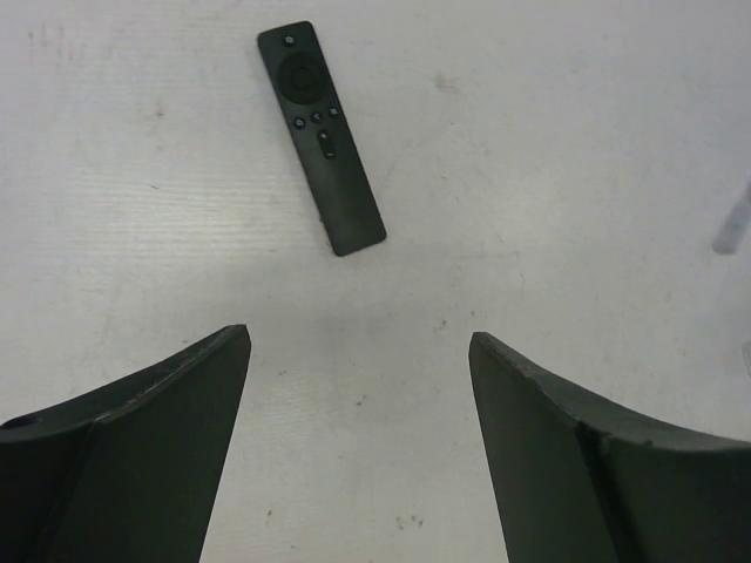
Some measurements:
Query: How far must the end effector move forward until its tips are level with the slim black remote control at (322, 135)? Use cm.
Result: 18.4
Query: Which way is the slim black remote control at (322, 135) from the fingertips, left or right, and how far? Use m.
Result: 0.031 left
